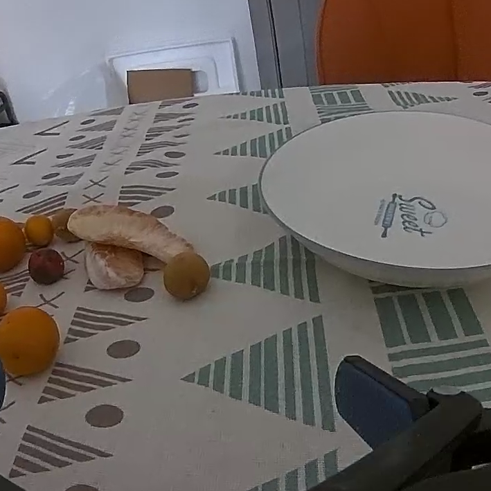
For grasp planning: is the width of the brown kiwi @ (188,272) less than 0.06 m?
[A] No
[B] Yes
-> B
To reach the brown kiwi @ (188,272), does the white plate @ (396,197) need to go left or right, judging by the image?
[A] left
[B] right
-> A
Compared with the small orange fruit @ (27,338), is the white plate @ (396,197) further right or left in the photo?
[A] left
[B] right
-> B
